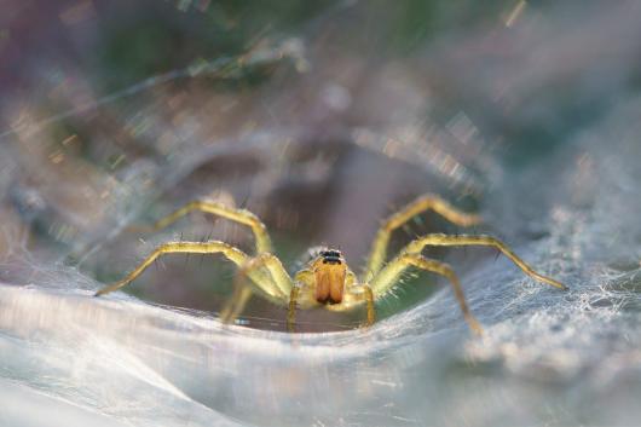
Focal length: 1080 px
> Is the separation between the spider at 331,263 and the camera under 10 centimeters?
yes
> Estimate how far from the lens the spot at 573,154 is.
8.7 centimeters
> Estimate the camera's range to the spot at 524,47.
8.6 centimeters
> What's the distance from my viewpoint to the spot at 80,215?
7.5 centimeters
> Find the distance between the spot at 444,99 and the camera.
9.1 centimeters
